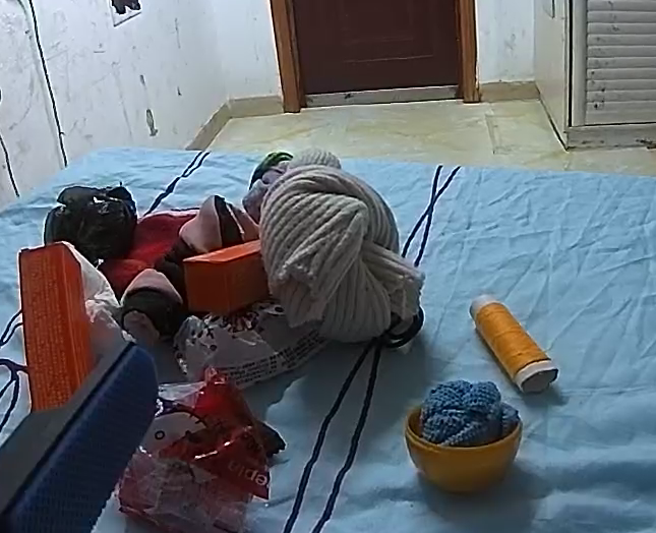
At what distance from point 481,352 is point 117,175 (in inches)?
13.44

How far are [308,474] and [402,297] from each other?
90 mm

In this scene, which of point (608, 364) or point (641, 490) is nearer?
point (641, 490)

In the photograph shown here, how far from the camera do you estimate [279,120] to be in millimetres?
2755

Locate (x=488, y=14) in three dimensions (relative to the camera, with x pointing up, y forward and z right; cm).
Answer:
(108.9, 249.5, 69.0)

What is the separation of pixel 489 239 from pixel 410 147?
204.8 cm

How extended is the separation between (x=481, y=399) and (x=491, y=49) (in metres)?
2.66

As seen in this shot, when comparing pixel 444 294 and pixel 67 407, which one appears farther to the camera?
pixel 444 294

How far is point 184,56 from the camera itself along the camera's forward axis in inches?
93.54

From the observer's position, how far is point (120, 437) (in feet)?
0.33

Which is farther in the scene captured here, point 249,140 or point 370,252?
point 249,140

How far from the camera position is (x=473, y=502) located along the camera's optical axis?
20.7 centimetres

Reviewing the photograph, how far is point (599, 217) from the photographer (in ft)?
1.18

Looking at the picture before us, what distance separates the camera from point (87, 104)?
168.9 centimetres

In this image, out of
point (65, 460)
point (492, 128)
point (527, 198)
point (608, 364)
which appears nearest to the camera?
point (65, 460)

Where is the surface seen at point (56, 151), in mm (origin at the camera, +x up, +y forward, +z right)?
(281, 1541, -733)

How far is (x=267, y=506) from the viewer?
0.22m

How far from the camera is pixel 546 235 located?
0.35m

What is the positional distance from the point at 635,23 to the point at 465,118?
850mm

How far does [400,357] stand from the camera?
285 millimetres

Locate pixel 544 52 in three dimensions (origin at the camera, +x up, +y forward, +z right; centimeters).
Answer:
(85.1, 229.5, 86.5)

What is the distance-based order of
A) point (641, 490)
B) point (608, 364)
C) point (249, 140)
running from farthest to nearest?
point (249, 140) → point (608, 364) → point (641, 490)

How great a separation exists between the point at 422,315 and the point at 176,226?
15.8cm
